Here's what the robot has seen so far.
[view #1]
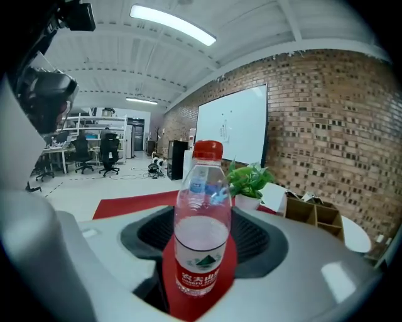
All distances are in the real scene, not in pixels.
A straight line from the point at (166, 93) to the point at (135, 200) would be 13.4 feet long.
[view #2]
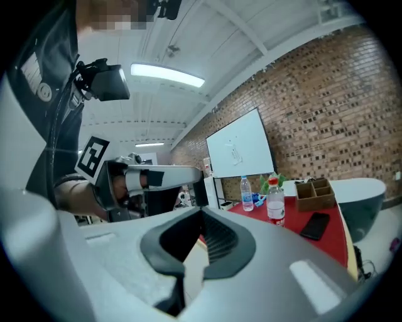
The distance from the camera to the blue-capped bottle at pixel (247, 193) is 1.7 feet.
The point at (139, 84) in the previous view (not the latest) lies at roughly 7.7 feet from the camera.
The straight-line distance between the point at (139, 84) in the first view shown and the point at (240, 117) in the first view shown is 11.7 feet.
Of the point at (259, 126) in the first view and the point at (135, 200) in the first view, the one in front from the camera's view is the point at (135, 200) in the first view.
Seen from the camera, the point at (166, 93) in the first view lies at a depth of 10.2 feet.
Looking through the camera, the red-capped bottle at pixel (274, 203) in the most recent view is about 0.8 feet away.
